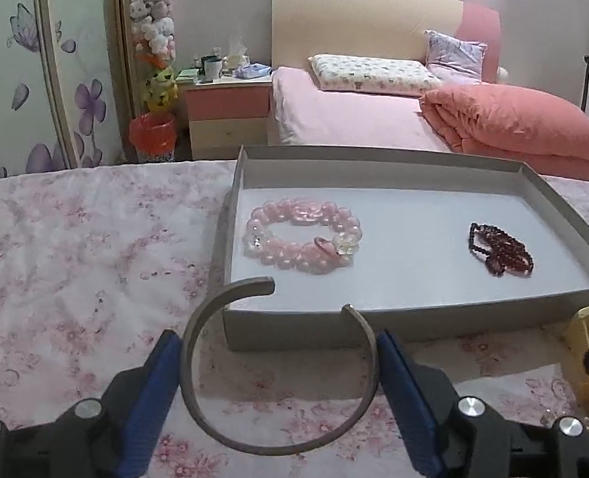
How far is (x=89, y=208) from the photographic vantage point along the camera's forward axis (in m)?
0.310

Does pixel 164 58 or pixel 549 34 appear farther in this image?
pixel 549 34

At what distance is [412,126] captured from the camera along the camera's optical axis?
4.470ft

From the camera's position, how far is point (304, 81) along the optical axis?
1.745 metres

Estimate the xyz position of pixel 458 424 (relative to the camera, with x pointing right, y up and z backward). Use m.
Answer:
(0.036, -0.039, -0.066)

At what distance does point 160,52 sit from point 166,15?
213 mm

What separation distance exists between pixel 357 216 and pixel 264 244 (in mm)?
90

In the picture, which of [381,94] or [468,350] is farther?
[381,94]

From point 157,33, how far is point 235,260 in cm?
188.3

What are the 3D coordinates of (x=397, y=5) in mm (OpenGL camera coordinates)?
(609, 1361, -1758)

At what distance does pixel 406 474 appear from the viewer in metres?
0.144

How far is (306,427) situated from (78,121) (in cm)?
166.1

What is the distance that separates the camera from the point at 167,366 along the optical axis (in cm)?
9.7

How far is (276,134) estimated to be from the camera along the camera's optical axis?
1.460 meters

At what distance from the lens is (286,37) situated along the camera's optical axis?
1.838 metres

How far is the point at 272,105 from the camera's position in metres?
1.756

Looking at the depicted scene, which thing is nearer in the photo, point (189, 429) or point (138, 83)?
point (189, 429)

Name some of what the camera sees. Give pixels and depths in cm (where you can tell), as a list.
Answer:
- pink bead bracelet (303,235)
- floral cloth (13,303): 20.9 cm
- pink bed (371,112): 144.3 cm
- grey open metal bangle (275,447)
- dark red bead strand (500,250)
- grey tray (401,322): 19.0 cm
